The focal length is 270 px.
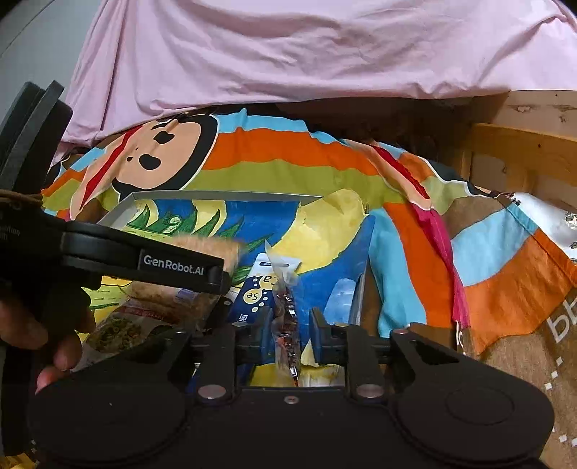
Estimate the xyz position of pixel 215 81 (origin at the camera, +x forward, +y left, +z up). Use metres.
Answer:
(0.483, 0.165, 0.361)

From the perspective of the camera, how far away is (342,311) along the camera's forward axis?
0.613ft

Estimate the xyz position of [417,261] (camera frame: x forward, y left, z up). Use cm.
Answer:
(23.0, -11.6, -1.1)

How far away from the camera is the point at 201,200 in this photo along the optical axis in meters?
0.347

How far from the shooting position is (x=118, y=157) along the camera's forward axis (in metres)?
0.423

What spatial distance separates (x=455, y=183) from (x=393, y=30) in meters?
0.287

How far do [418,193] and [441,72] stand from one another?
244 millimetres

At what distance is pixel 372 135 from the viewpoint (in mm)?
527

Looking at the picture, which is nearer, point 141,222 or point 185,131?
point 141,222

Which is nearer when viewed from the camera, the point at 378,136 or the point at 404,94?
the point at 404,94

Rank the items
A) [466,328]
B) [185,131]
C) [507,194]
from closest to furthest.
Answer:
[466,328]
[507,194]
[185,131]

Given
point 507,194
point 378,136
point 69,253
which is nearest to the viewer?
point 69,253

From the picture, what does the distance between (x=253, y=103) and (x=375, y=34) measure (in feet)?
0.885

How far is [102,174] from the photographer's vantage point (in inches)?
15.87

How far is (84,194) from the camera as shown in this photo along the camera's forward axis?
1.227 ft

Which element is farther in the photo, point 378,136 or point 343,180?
point 378,136

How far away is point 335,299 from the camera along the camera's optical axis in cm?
19.7

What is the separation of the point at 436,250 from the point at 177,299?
0.784ft

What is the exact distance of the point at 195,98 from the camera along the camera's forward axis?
0.489 metres

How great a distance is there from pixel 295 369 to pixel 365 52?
1.566ft

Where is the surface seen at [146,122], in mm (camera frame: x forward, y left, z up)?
(515, 339, 296)

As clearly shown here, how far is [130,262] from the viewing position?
3.75 inches

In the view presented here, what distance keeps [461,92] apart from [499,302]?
0.362 metres
